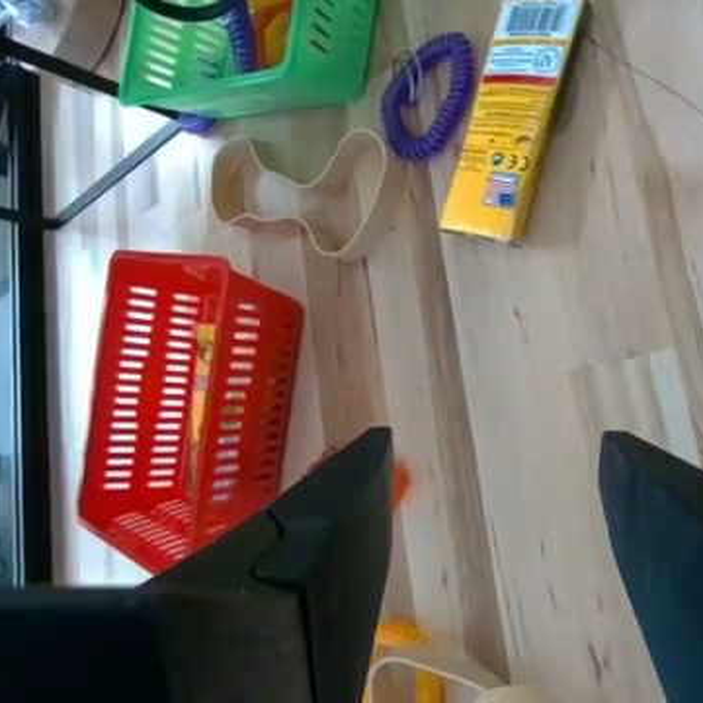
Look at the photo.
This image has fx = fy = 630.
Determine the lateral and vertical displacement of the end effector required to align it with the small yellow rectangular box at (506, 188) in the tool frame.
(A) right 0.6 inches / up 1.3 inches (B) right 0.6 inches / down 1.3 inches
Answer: A
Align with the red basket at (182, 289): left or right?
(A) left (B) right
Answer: A
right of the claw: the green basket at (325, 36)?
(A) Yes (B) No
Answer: B
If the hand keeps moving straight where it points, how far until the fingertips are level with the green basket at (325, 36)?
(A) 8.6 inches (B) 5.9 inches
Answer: A
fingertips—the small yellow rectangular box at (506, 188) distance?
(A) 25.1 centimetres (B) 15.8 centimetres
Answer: B
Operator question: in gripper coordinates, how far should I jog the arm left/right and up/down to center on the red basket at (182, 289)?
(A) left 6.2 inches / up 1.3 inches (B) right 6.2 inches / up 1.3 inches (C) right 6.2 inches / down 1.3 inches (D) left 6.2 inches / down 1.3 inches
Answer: D
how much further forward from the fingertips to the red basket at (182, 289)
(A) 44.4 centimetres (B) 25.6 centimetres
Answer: B
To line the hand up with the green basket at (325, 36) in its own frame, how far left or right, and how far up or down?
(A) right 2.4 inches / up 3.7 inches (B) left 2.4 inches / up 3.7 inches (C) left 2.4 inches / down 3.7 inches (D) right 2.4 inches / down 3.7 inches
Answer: B
